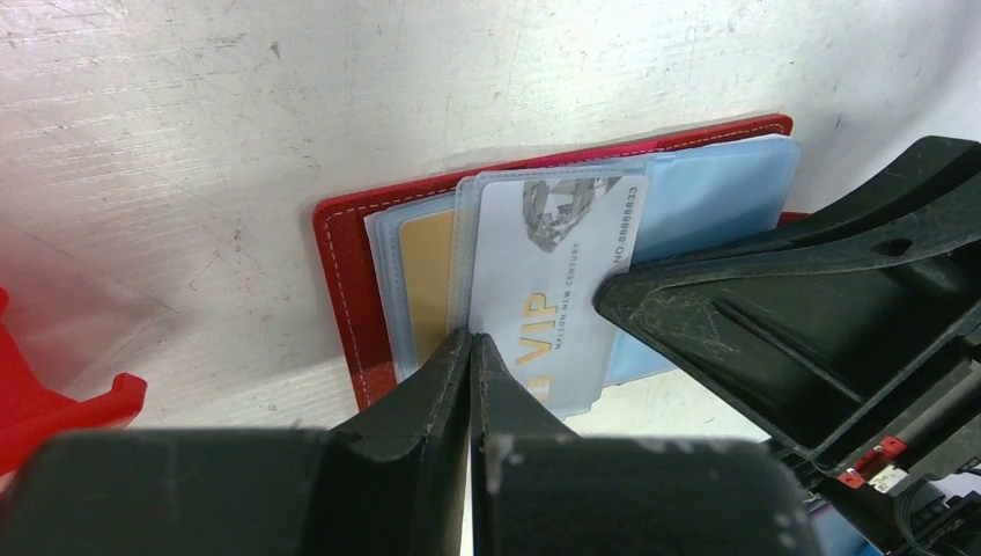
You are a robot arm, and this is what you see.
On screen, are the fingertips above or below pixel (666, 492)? above
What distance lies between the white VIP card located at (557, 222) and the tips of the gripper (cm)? 4.3 cm
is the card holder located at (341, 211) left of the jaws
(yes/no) yes
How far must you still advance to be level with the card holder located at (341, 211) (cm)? 1.1 cm
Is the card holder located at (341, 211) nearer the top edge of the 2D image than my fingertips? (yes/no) yes
